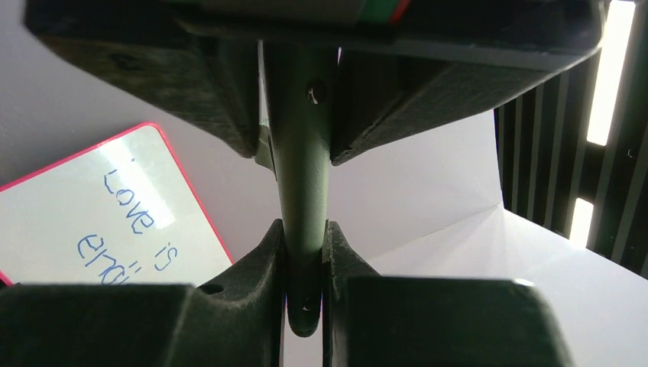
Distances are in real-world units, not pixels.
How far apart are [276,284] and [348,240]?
74.0 cm

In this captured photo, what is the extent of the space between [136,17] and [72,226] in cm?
59.0

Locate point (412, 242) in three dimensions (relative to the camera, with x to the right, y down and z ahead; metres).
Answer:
(0.231, 0.147, 0.873)

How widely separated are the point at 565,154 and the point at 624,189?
38.8cm

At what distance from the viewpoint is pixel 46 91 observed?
51.2 centimetres

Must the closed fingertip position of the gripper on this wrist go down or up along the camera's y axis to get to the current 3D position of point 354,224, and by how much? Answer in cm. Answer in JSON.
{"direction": "down", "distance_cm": 7.1}

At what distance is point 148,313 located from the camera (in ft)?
0.102

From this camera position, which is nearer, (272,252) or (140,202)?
(272,252)

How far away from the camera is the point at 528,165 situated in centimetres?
257.5

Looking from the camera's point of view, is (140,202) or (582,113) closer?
(140,202)

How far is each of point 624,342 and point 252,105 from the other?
0.719m

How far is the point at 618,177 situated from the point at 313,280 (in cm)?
264.5

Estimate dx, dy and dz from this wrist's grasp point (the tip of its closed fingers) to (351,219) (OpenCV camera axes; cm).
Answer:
(7.0, 5.8, 62.8)

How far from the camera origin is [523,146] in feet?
8.393

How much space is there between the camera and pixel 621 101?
1.840 m

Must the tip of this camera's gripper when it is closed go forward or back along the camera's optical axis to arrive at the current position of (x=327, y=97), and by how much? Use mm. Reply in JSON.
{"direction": "back", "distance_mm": 64}

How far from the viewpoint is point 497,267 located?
2.389 ft

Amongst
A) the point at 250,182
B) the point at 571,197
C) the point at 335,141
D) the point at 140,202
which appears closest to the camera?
the point at 335,141

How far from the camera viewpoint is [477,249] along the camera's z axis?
0.793 m

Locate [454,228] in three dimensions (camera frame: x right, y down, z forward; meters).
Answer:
(0.342, 0.111, 0.872)

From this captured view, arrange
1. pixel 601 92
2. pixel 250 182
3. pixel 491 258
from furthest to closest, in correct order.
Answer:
pixel 601 92 > pixel 491 258 > pixel 250 182

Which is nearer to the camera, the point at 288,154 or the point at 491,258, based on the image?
the point at 288,154

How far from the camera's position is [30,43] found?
0.484 m

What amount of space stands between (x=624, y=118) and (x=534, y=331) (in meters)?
2.523

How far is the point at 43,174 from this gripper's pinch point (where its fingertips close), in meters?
0.509

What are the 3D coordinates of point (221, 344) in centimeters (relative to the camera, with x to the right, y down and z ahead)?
(-1.3, 2.0, 4.2)

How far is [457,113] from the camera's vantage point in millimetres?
64
